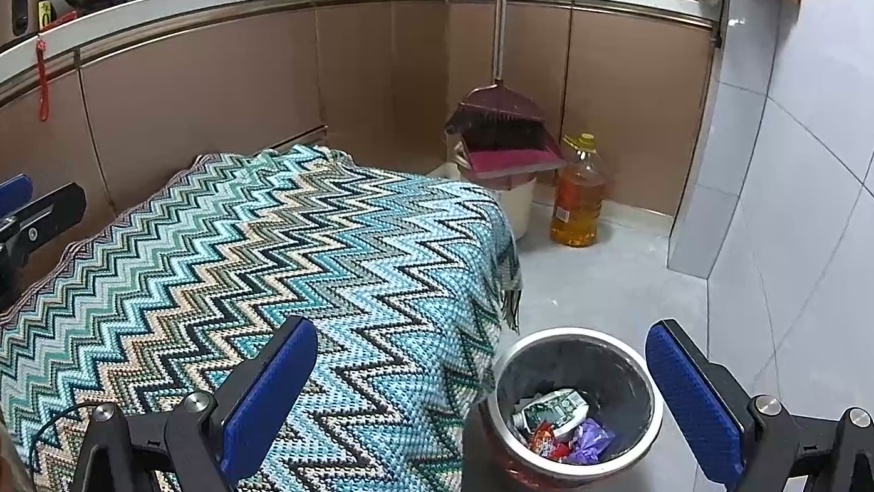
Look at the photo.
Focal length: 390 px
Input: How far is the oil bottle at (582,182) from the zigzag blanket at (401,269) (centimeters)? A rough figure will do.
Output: Around 85 centimeters, point to point.
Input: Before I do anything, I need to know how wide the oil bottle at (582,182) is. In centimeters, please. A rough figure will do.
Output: The oil bottle at (582,182): about 15 centimeters.
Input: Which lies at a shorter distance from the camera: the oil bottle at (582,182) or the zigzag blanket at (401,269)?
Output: It's the zigzag blanket.
